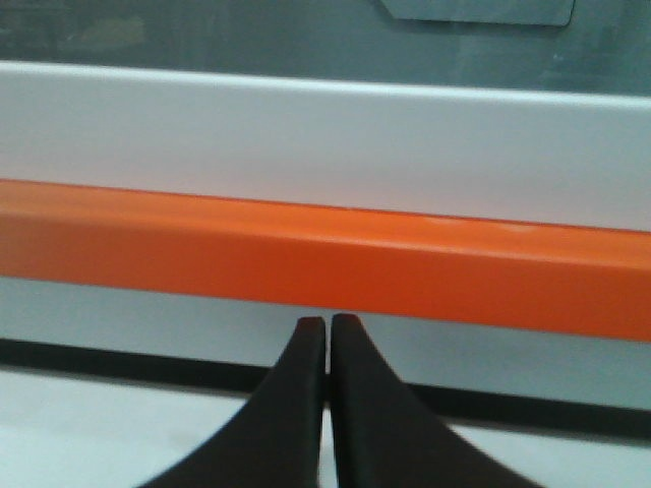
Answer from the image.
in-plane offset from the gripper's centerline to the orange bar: Right: 0.07 metres, up: 0.01 metres
